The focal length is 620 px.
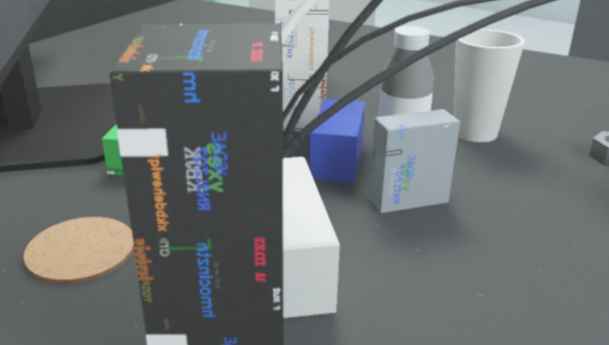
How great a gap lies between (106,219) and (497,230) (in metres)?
0.331

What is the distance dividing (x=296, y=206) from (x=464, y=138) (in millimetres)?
308

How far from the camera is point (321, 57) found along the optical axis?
654 mm

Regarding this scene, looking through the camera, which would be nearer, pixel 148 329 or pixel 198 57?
pixel 198 57

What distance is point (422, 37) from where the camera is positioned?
547 mm

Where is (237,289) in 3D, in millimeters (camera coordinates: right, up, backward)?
(-31, -55, -288)

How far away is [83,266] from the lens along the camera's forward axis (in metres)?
0.464

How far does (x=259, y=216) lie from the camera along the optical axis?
26.9 centimetres

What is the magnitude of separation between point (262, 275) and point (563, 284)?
0.279 metres

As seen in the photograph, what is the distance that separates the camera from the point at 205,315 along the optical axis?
0.295 m

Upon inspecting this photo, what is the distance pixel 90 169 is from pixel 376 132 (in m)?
0.290

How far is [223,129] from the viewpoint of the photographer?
0.249 metres

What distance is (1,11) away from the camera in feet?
1.795

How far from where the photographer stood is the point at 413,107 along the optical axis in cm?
56.8

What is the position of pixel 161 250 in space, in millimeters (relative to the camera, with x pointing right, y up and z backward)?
(-65, -35, -276)
